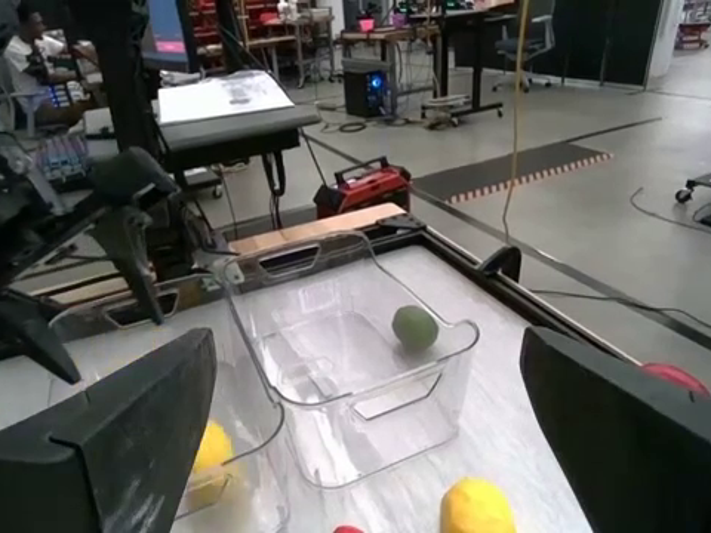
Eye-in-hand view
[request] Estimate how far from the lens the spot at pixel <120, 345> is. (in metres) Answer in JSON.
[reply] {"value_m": 0.577}
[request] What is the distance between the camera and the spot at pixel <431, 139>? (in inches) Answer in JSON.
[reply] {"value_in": 179.0}
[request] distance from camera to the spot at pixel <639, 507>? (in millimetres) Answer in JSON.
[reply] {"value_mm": 75}
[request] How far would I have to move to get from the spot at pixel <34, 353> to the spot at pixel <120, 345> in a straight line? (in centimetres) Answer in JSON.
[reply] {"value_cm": 29.6}
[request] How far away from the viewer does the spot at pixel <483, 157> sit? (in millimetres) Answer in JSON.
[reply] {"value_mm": 3951}
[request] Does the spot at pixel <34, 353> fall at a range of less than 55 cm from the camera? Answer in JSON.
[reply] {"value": true}
